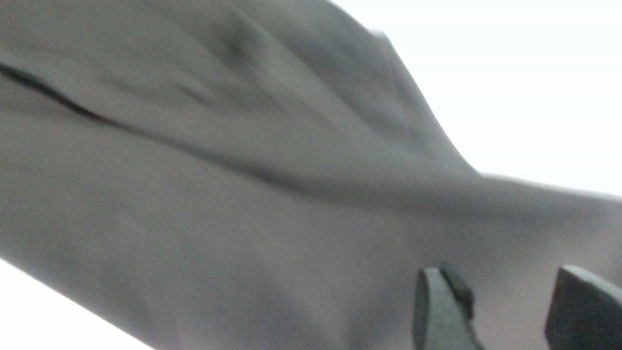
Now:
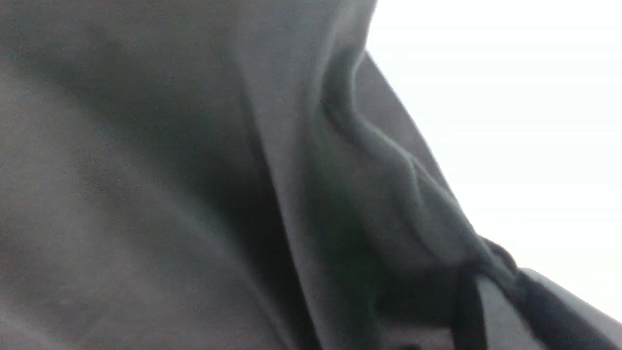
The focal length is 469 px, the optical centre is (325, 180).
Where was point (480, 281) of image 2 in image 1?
on the gripper
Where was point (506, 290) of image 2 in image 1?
on the gripper
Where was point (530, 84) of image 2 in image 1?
out of view
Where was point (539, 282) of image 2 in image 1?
on the gripper
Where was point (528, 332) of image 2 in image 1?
on the gripper
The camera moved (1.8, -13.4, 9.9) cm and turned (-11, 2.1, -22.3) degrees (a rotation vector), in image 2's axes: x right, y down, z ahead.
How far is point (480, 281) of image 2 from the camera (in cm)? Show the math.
In image 1: it moves with the camera, so can't triangulate
Depth: about 10.2 cm
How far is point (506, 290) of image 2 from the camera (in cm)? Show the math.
In image 1: it moves with the camera, so can't triangulate
Depth: about 9.7 cm
